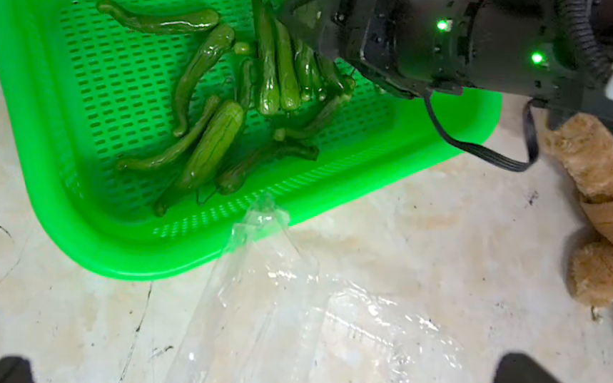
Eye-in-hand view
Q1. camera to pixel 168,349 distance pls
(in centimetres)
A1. 35.5 cm

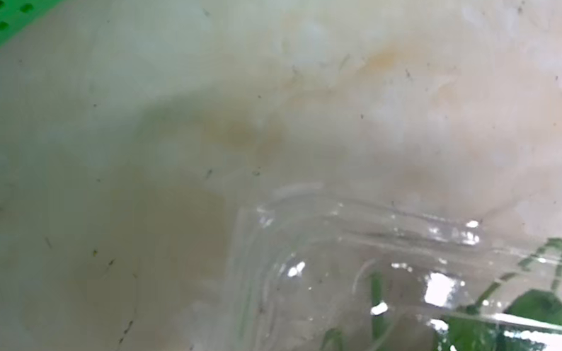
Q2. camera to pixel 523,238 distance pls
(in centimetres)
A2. 16.5 cm

